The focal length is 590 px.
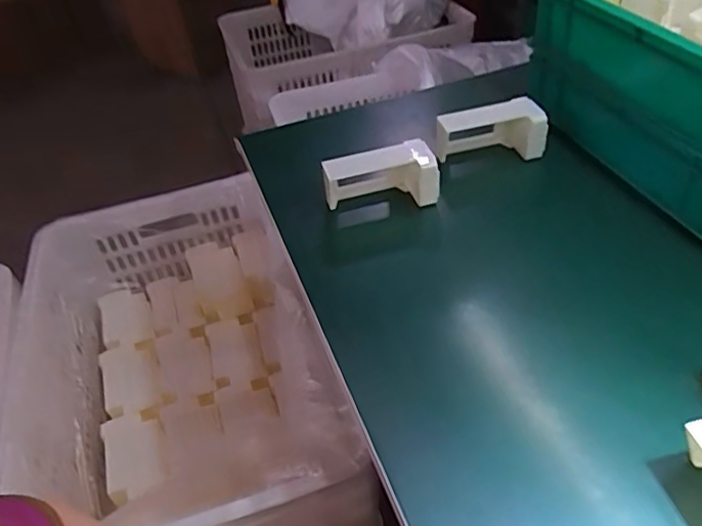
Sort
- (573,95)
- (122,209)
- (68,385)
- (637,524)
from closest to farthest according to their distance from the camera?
1. (637,524)
2. (573,95)
3. (68,385)
4. (122,209)

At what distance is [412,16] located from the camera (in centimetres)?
130.9

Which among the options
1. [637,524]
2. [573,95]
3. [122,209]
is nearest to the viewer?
[637,524]

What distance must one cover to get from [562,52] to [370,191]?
26.3cm

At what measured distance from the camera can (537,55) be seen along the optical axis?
68.2 cm

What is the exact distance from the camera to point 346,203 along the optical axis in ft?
2.037

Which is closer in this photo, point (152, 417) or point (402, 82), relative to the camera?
point (152, 417)

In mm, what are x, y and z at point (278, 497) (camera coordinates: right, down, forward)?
(-65, 212, 532)

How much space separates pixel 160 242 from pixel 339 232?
0.442 meters

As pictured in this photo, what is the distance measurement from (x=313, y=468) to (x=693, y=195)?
422 mm

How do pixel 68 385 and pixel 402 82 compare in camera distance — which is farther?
pixel 402 82

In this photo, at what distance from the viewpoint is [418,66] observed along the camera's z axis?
101.6 centimetres

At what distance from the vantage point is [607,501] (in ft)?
1.201

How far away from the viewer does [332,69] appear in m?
1.184

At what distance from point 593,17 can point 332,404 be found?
46.5 cm

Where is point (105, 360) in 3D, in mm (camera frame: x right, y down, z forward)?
(-354, 141, 851)

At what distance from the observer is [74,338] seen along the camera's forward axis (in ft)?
2.827

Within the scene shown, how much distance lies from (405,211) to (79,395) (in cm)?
54.2

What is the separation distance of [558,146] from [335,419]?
38.1 cm

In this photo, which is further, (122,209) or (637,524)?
(122,209)

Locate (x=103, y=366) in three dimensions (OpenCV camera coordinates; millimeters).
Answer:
(-355, 149, 846)

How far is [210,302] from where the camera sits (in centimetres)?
93.4

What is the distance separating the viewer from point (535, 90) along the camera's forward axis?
699mm
